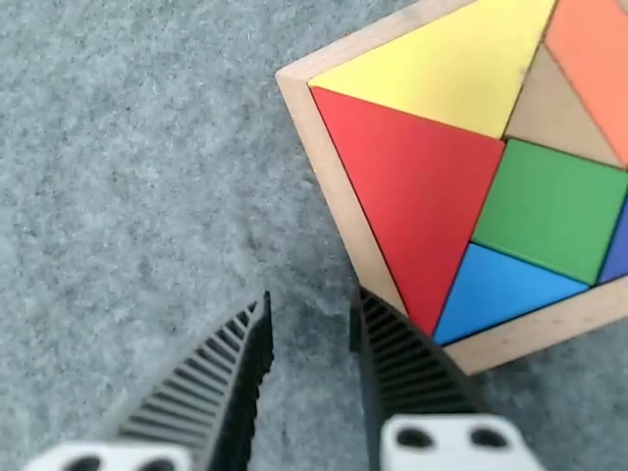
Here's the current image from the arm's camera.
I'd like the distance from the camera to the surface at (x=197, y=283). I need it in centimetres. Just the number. 14.4
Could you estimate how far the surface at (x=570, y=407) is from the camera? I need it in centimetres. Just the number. 11.7
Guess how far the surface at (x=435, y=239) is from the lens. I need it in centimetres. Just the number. 13.0
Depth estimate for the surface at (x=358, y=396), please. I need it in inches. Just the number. 5.0
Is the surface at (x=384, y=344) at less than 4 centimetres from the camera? No
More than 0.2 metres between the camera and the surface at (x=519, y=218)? No
